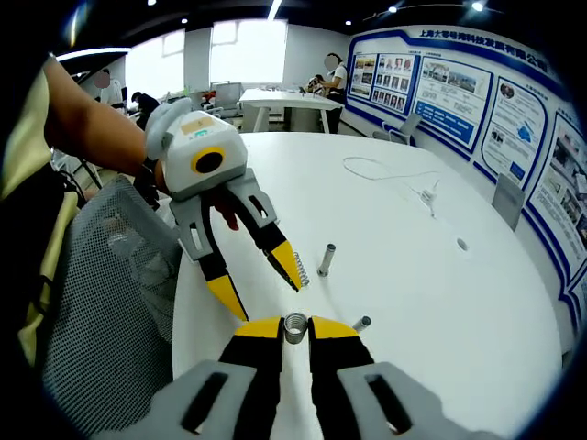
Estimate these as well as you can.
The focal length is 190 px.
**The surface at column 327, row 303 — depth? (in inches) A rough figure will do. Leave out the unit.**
10

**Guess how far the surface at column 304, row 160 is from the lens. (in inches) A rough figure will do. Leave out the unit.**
22

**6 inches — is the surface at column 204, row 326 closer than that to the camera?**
Nope.

